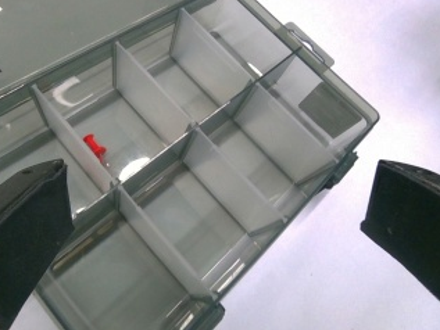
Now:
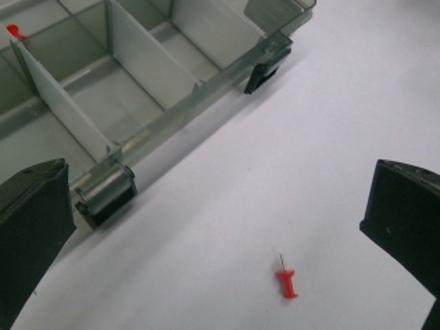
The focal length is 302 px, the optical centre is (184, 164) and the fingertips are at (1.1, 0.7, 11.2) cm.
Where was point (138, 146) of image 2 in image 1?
[232, 283]
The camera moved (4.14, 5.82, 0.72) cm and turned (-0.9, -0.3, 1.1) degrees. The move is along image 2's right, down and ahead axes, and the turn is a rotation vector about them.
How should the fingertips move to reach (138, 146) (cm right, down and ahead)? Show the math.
Match in image 1: (232, 283)
Lens distortion: small
Without the rotation = (232, 283) rotated by (0.9, 0.3, -1.1) degrees = (236, 277)
Disparity in y = 277 - 146 = 131 px
Pixels from centre = 277 - 164 = 113 px
Depth = (focal length * move down - pixels from centre * move ahead) / disparity = (302 * 5.82 - 113 * 0.72) / 131 = (1757.64 - 81.36) / 131 = 1676.28 / 131 = 12.8 cm
Right of the camera = (x - centre x) * depth / focal length = (138 - 184) * 12.8 / 302 = -1.9 cm
Down from the camera = (y - centre y) * depth / focal length = (146 - 164) * 12.8 / 302 = -0.8 cm
From the fingertips = (right, down, depth) - fingertips = (-1.9, -0.8, 12.8) - (1.1, 0.7, 11.2) = (-3.0, -1.5, 1.6) cm
Between the fingers? no
